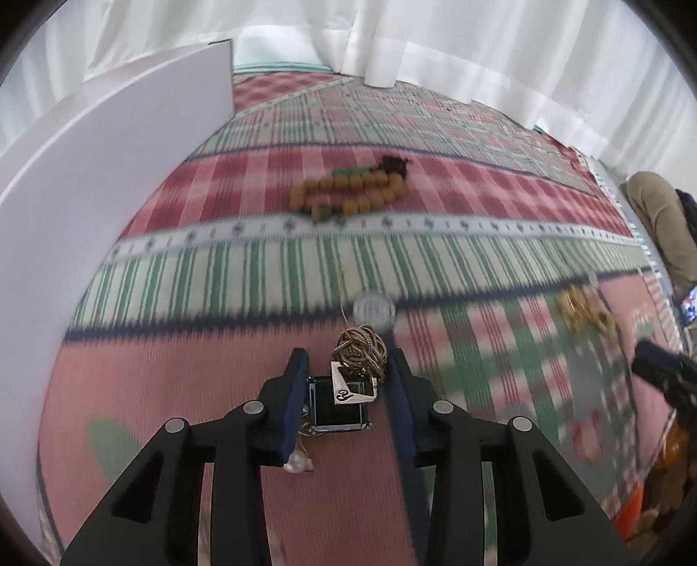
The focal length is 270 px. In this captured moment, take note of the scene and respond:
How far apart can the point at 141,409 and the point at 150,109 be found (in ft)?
0.65

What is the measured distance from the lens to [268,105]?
0.26m

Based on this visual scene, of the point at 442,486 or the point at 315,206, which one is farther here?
the point at 315,206

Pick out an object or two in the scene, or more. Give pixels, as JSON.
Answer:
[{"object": "white board", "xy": [87, 227]}, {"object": "brown bead bracelet", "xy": [348, 193]}]

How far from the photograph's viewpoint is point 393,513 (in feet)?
0.30

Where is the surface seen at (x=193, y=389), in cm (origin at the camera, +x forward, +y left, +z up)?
(10.8, 7.4, -4.8)

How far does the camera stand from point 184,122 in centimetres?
17.0

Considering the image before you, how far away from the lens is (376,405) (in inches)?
4.66

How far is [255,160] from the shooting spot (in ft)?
0.65

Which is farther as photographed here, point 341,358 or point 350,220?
point 350,220

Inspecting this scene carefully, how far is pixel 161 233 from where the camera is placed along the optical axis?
151 millimetres

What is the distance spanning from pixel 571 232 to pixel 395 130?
0.769 ft

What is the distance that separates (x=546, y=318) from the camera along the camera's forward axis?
15.8cm

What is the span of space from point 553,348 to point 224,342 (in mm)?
210

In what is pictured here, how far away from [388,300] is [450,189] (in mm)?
134

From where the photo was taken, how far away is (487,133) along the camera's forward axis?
1.035 ft

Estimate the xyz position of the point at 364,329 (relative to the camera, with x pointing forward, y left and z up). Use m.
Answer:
(0.118, -0.008, -0.018)

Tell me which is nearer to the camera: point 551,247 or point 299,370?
point 299,370
